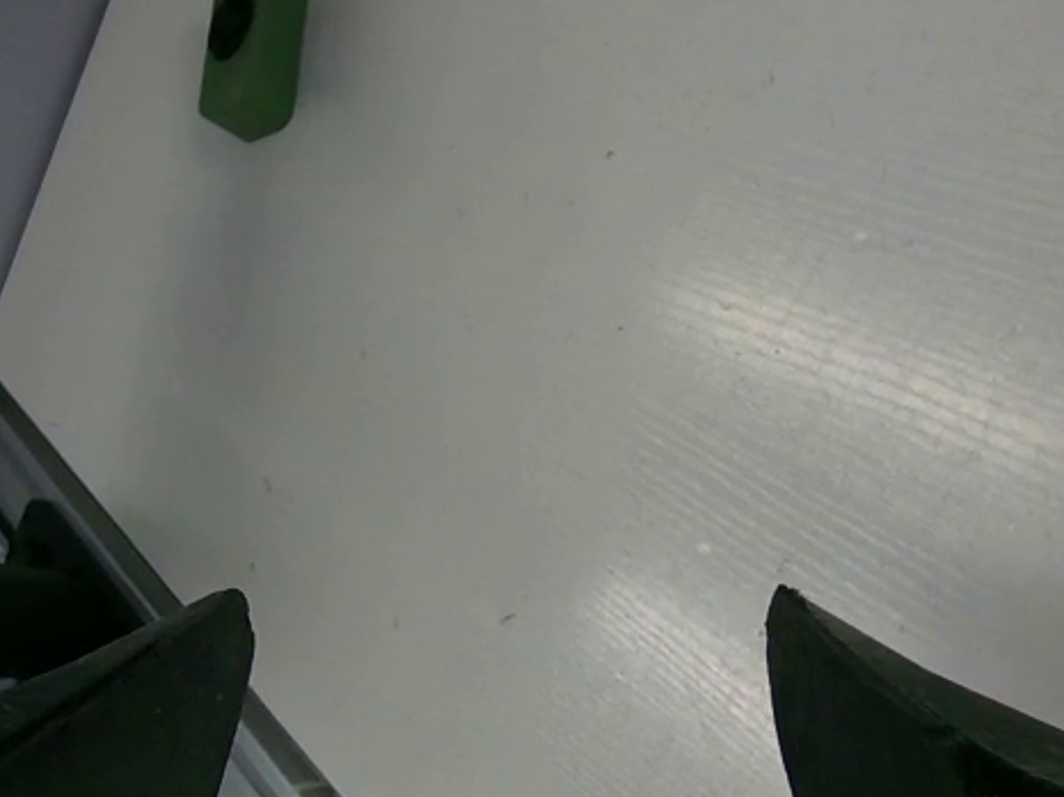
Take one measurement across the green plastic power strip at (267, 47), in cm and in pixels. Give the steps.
Real size ≈ 4.9 cm
Edges: (209, 40), (300, 51)
Size in the image = √((300 − 209)² + (51 − 40)²) = 92 px
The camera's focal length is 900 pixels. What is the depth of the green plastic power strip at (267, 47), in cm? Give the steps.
Depth = focal length × real size / size in the image = 900 × 4.9 / 92 = 47.9 cm
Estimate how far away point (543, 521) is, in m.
0.331
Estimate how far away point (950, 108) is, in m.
0.263
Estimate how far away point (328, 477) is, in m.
0.409
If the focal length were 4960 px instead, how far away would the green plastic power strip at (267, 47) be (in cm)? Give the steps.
Depth = focal length × real size / size in the image = 4960 × 4.9 / 92 = 264.2 cm
